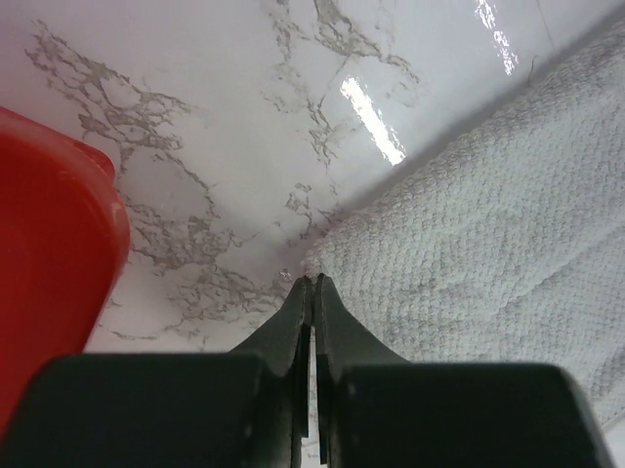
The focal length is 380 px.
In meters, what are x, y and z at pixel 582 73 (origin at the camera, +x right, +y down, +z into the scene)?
(0.107, -0.066, 0.153)

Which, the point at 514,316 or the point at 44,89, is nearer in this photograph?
the point at 44,89

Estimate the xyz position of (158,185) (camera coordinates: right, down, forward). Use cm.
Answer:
(-5.8, -1.8, 14.0)

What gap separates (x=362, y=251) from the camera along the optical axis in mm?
160

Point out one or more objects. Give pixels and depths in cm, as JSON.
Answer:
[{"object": "towel", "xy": [469, 244], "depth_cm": 17.0}, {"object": "red tray", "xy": [49, 214], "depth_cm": 6.4}]

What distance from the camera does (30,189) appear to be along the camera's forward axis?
0.062 m

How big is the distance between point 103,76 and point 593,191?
0.678ft

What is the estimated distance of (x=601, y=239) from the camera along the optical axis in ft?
0.610

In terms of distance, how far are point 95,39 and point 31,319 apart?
9.3cm

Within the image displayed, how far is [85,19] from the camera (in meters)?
0.117

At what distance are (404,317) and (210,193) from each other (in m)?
0.100

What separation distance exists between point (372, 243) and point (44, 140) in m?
0.120

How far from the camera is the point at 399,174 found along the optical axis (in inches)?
6.26

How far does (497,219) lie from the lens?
16.9cm

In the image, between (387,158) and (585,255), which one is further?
(585,255)

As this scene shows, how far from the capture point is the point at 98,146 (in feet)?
0.428

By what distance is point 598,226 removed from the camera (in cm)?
18.2

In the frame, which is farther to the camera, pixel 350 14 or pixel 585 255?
pixel 585 255
